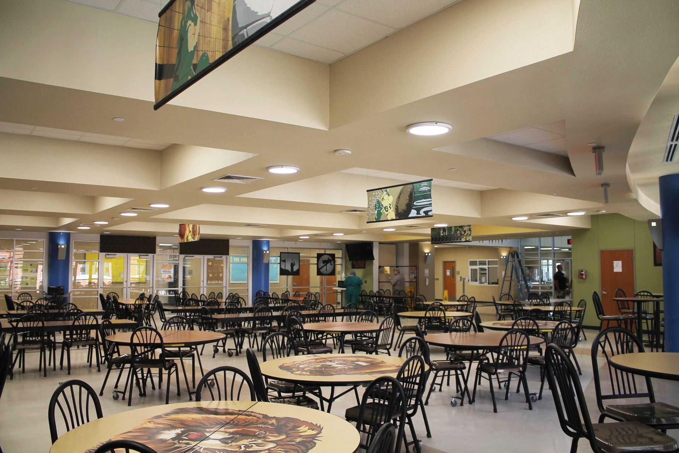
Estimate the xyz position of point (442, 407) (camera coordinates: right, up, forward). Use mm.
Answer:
(1163, -2034, 5590)

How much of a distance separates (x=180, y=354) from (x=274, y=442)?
4.06 metres

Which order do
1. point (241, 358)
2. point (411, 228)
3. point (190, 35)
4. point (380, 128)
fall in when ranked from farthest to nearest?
point (411, 228), point (241, 358), point (380, 128), point (190, 35)

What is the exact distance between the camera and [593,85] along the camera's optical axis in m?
2.99

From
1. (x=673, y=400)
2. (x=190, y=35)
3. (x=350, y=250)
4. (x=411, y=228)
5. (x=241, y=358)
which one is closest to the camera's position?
(x=190, y=35)

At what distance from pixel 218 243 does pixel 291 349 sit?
33.1 feet

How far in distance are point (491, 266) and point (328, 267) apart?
748 cm

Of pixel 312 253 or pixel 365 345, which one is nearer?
pixel 365 345

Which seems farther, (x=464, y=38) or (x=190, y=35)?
(x=464, y=38)

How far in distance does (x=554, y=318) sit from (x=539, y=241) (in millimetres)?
9133

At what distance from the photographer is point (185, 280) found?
1788 cm

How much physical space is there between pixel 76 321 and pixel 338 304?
44.8 feet

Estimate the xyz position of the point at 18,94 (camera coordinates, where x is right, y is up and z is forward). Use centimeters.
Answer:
(-198, 82, 308)

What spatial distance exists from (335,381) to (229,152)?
115 inches

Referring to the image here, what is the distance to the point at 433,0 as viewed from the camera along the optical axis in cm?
292

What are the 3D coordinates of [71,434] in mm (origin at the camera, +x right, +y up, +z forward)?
(-1294, -1007, 2404)

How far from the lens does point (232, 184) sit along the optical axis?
21.5 ft

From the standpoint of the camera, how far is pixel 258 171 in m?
5.75

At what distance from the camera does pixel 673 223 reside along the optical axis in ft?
22.2

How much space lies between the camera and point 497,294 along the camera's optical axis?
860 inches

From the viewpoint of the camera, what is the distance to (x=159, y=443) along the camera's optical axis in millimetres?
2273

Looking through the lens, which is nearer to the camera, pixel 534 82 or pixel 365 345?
pixel 534 82

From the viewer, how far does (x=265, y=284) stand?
18797 millimetres
